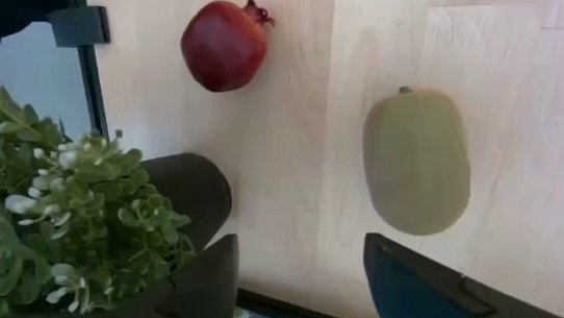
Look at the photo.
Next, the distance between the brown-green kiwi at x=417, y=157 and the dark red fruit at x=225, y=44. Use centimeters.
11.1 cm.
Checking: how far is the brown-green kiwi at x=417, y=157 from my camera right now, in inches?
5.9 in.
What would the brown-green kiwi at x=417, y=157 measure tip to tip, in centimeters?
7.0 cm.
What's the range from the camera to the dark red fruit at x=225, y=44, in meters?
0.174 m.
